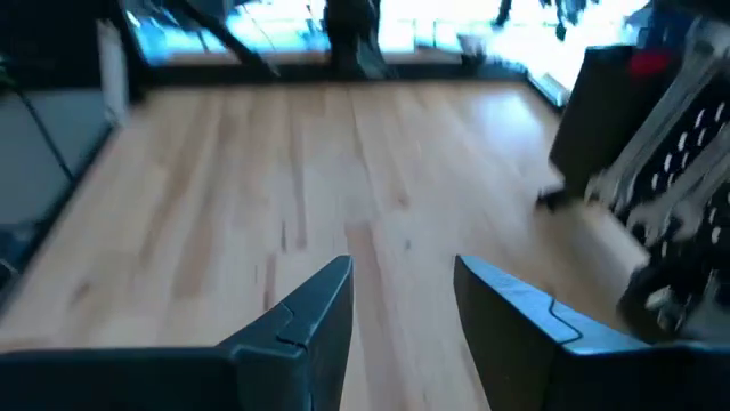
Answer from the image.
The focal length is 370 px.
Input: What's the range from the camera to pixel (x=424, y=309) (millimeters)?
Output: About 359 millimeters.
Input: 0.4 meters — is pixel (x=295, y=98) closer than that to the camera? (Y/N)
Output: N.
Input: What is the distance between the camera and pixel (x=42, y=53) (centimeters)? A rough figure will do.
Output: About 62 centimeters.
